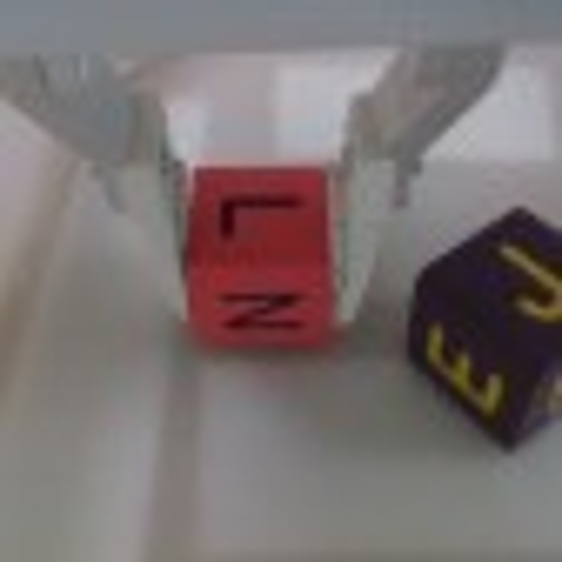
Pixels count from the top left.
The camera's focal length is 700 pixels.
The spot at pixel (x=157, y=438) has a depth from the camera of 17.6 centimeters.
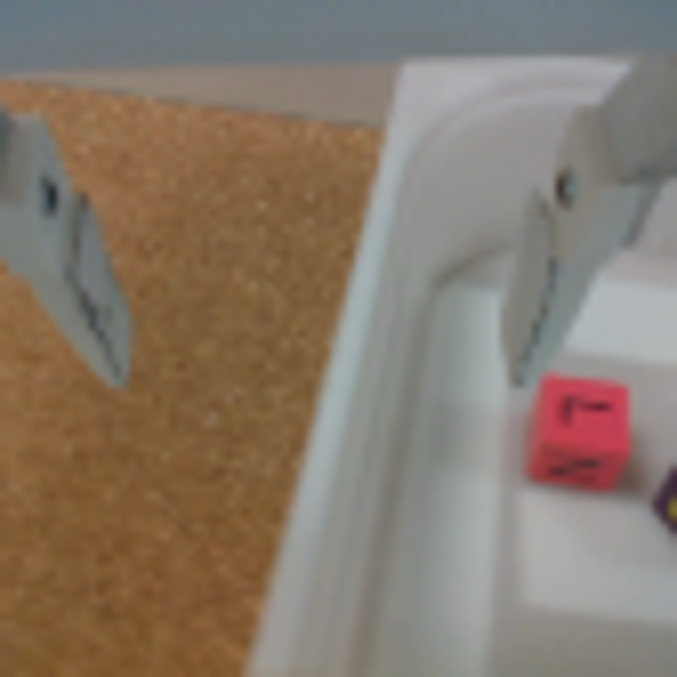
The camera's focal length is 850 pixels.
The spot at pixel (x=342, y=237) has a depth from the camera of 44.9 centimeters.
